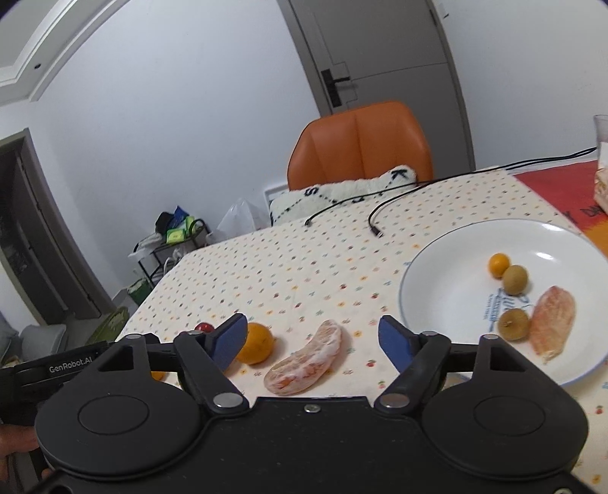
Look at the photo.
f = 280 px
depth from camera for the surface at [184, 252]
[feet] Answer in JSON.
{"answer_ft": 6.0}

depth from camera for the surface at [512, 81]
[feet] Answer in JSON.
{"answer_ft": 2.6}

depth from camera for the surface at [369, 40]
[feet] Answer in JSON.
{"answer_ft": 4.1}

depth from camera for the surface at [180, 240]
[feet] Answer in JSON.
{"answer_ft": 5.8}

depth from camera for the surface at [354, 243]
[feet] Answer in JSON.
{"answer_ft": 1.3}

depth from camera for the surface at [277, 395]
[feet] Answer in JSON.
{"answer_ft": 0.7}

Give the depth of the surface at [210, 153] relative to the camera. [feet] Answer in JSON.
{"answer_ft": 5.6}

